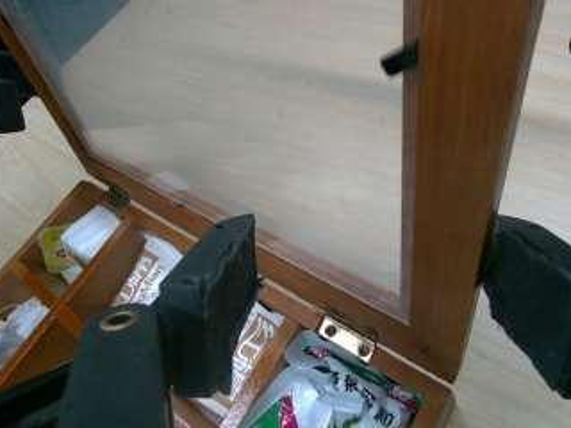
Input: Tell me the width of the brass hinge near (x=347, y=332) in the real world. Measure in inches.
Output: 0.4 inches
